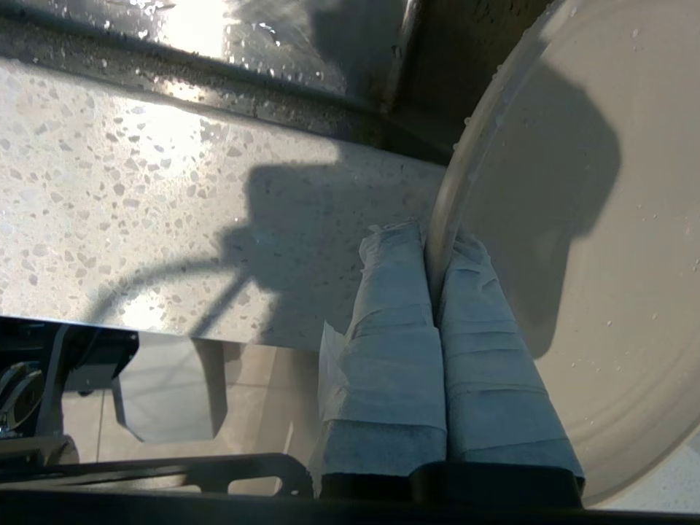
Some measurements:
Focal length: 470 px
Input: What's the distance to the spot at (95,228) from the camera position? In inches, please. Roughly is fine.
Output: 8 in
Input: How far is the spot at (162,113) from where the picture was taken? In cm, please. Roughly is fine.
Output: 19 cm
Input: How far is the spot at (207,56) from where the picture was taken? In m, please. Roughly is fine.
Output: 0.37 m
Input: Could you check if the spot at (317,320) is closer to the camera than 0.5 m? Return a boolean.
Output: true
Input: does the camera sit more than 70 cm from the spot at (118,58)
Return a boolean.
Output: false
